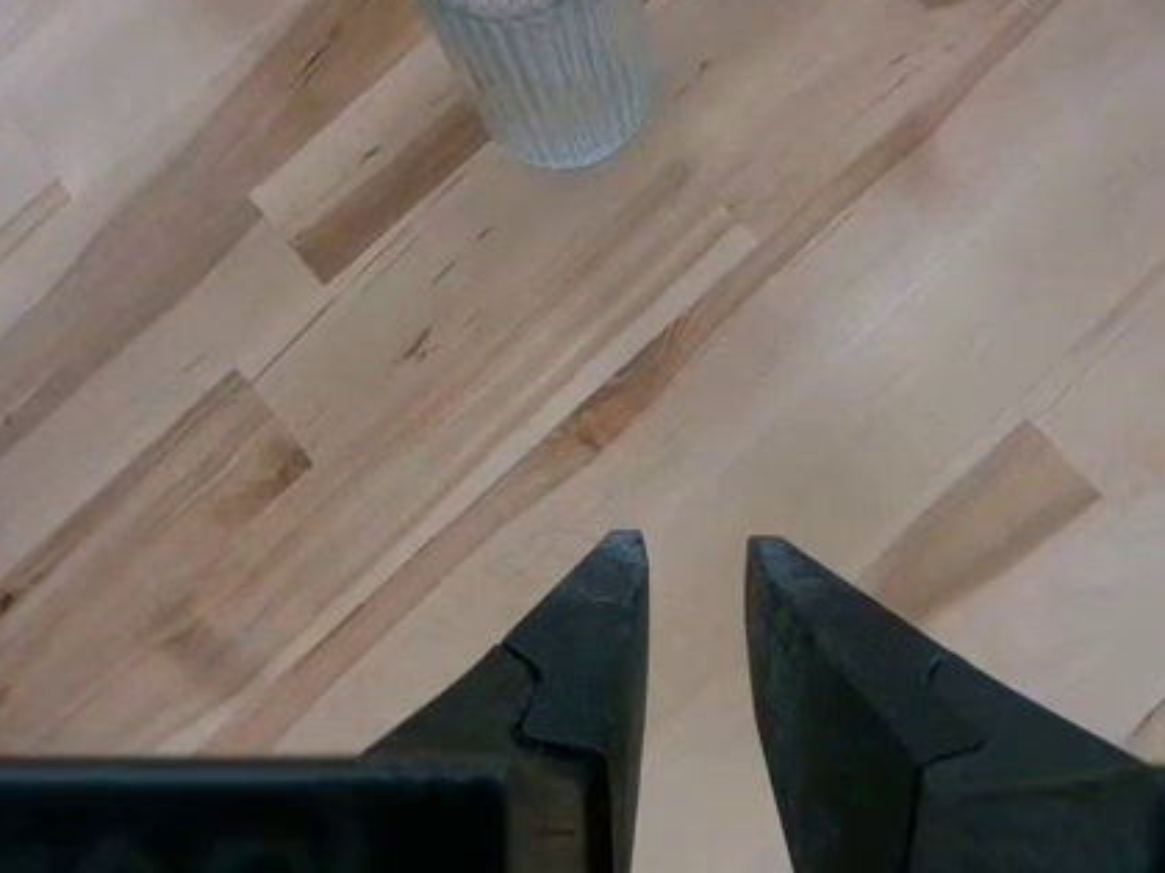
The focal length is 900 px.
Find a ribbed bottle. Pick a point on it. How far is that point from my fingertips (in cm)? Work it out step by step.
Where the fingertips would meet: pixel (707, 583), depth ≈ 11.0 cm
Ribbed bottle: pixel (522, 31), depth ≈ 21.7 cm
Forward = object depth - fingertip depth = 21.7 - 11.0 = 10.7 cm
Right of the fingertips ≈ -3.5 cm
Down from the fingertips ≈ -11.5 cm
Distance = √(forward² + right² + down²) = √(10.7² + (-3.5)² + (-11.5)²) = 16.1 cm
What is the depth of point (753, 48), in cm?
29.1
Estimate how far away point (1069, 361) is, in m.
0.266
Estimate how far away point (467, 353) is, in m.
0.285
